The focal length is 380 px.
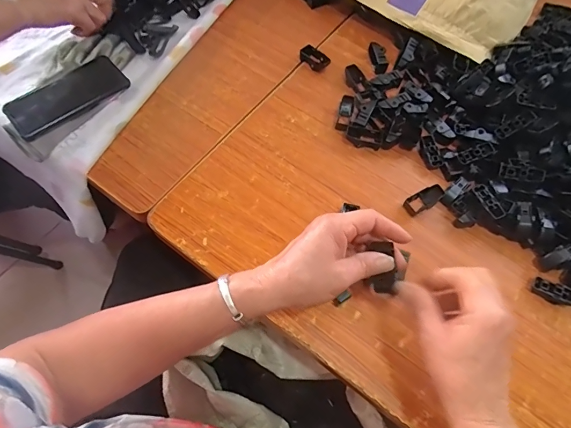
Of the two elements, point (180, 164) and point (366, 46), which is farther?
point (366, 46)

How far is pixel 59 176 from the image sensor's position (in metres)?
0.552

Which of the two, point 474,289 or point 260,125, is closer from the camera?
point 474,289

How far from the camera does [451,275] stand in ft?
1.124

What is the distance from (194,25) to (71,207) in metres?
0.342

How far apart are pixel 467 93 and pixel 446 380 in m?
0.403

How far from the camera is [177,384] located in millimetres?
476

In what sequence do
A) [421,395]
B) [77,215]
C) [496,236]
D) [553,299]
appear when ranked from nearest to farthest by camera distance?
[421,395]
[553,299]
[496,236]
[77,215]

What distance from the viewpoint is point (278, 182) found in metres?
0.507

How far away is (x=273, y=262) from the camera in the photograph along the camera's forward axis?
357mm

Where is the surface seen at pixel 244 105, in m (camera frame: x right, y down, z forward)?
(-0.060, -0.158, 0.557)

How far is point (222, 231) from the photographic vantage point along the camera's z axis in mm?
473

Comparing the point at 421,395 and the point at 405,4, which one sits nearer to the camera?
the point at 421,395

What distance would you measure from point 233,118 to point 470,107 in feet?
1.104

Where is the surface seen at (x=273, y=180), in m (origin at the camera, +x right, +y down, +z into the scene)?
(-0.015, -0.045, 0.508)

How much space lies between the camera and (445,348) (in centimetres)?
31.6

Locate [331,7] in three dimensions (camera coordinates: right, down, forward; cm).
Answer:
(7.9, -35.0, 64.9)

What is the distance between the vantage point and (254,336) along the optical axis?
503 millimetres

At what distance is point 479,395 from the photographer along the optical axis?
29.5 cm

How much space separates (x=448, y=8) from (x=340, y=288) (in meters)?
0.471

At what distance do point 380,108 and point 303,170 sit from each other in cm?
14.6

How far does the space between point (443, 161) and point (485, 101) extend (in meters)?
0.106

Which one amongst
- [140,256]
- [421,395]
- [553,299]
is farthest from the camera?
[140,256]
